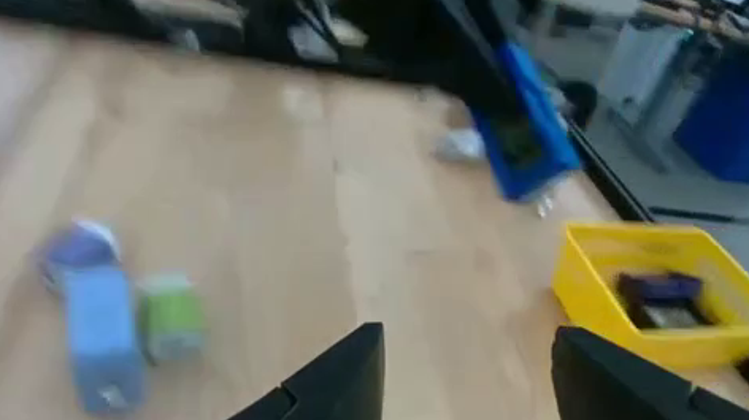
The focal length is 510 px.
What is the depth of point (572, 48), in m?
3.763
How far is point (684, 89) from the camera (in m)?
3.095
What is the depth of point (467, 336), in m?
0.361
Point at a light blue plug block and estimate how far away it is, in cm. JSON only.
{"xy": [108, 363], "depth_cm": 23.7}
